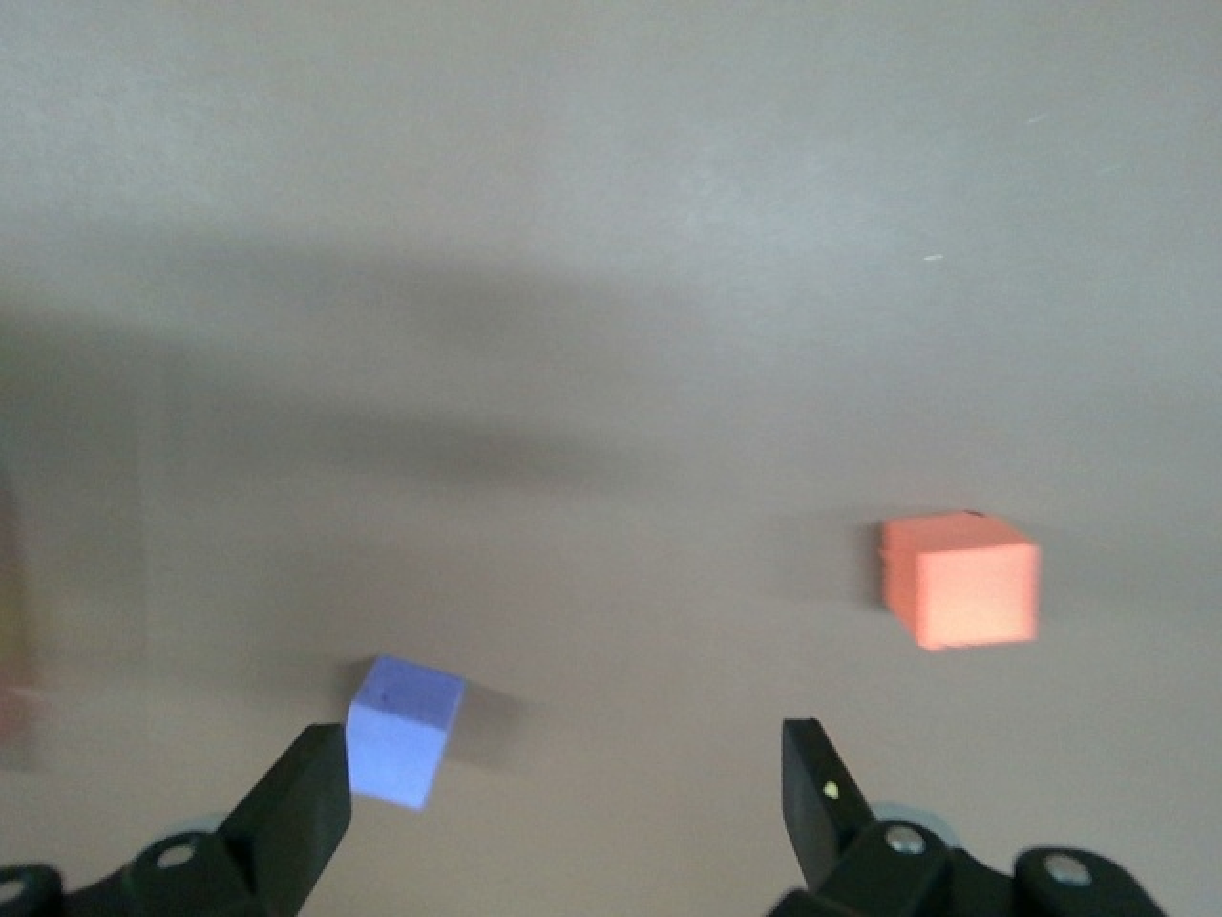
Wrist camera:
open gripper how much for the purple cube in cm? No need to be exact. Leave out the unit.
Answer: 6
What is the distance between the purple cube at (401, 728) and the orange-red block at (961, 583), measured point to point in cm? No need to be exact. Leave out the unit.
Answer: 33
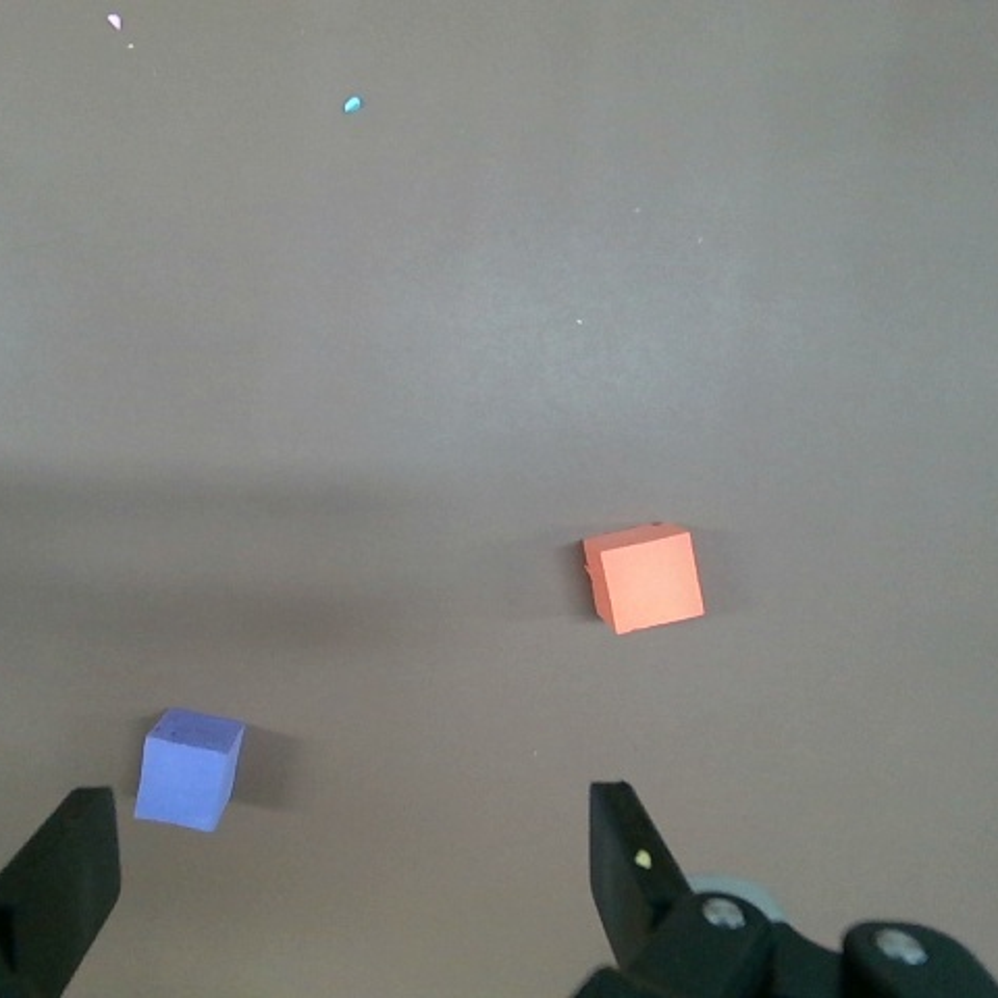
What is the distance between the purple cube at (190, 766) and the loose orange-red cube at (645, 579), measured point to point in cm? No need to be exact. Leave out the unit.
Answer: 34
